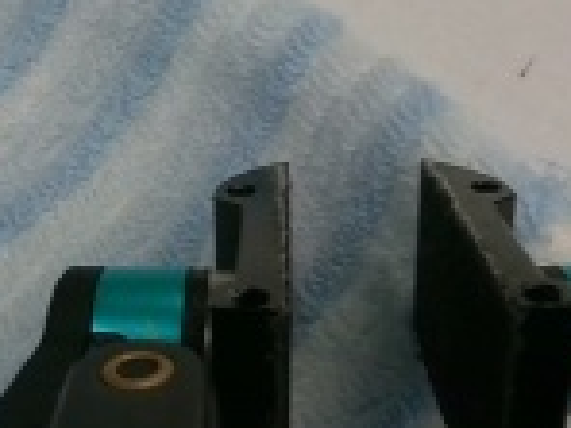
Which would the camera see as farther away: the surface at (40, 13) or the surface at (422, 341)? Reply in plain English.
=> The surface at (40, 13) sits farther back.
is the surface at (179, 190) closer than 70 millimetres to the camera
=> No
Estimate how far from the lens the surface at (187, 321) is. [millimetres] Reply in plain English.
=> 76 millimetres or so.
